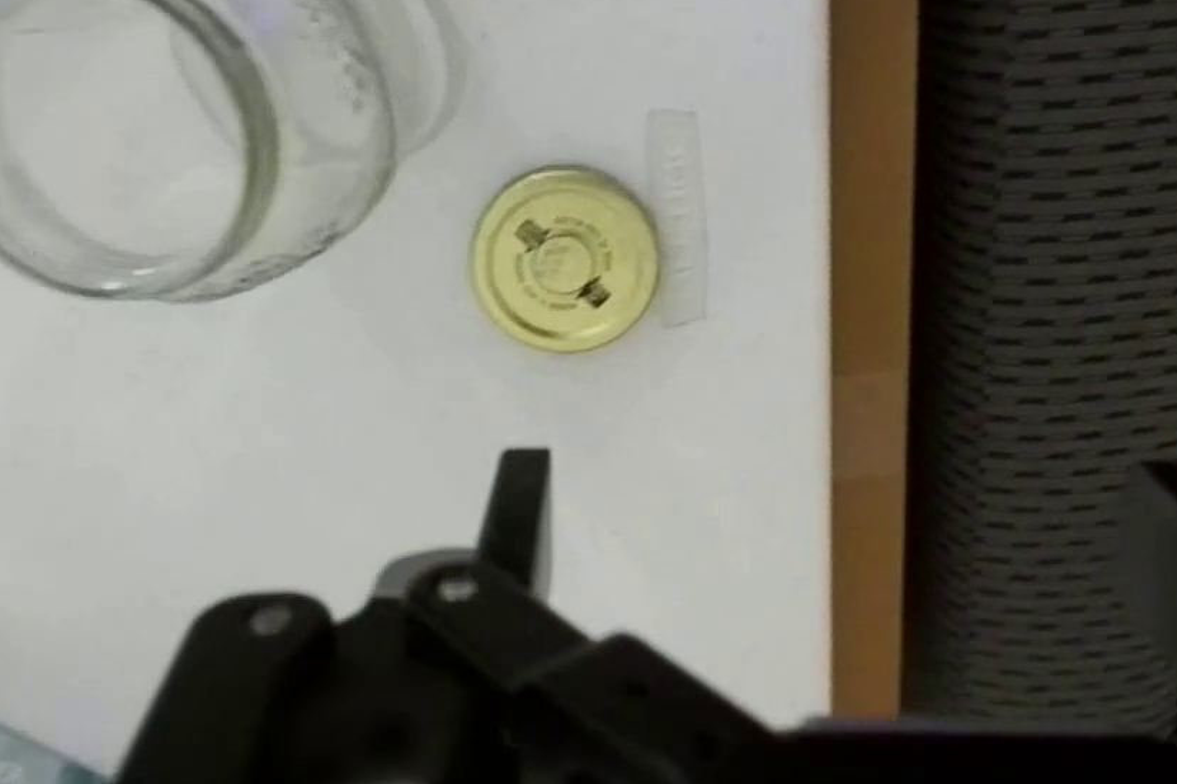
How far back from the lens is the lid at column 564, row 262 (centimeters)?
36.3 centimeters

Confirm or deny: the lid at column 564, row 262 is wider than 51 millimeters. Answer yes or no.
yes

